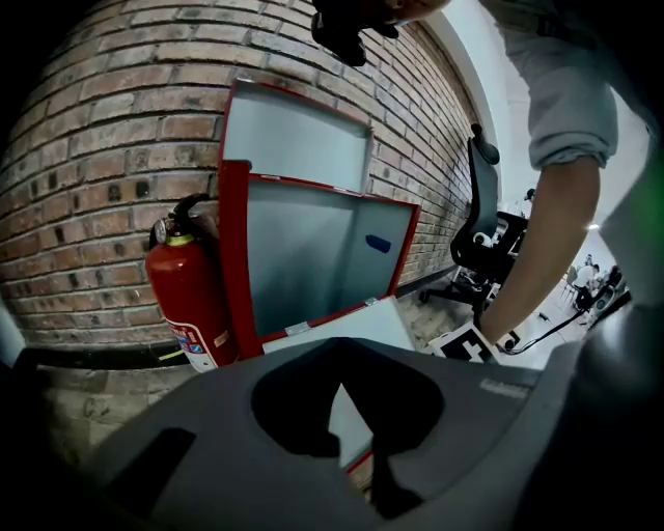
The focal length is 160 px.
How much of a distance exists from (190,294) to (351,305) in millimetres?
439

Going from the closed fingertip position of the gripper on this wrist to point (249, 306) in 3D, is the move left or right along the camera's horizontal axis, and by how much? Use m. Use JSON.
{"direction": "left", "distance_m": 0.102}

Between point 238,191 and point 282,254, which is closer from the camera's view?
point 238,191

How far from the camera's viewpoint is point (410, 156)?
0.50 meters

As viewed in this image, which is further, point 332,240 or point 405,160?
point 405,160

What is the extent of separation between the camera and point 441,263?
124.4 centimetres

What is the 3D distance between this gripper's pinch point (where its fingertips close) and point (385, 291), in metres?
0.29

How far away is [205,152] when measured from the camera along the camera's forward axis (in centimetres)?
20.9

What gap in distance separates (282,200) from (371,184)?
30.5 cm

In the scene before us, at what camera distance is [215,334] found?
222mm

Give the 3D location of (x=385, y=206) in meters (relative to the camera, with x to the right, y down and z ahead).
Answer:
(0.120, -0.134, 0.348)

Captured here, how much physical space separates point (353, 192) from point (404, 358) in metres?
0.40

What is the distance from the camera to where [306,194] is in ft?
1.07

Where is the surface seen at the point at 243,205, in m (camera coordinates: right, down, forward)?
(-0.077, -0.048, 0.115)

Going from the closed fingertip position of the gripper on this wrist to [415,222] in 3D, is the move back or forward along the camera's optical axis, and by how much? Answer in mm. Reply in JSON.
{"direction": "forward", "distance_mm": 185}

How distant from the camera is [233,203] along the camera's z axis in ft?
0.36

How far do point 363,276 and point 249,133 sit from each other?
44.6 cm

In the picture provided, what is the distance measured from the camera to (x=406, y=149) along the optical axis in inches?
18.69

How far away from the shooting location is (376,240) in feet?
1.30

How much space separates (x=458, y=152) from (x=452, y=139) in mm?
129

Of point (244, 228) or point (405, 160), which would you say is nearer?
point (244, 228)

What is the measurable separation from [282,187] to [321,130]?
178 mm

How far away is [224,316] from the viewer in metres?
0.23

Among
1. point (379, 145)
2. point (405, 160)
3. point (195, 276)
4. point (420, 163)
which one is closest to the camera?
point (195, 276)

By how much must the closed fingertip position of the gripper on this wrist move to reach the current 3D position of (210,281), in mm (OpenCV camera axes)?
(-193, -26, 85)

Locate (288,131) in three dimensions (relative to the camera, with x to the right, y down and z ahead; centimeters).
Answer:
(-9.9, -28.6, 27.1)

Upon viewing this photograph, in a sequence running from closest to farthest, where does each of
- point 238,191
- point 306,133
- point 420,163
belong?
point 238,191 → point 306,133 → point 420,163
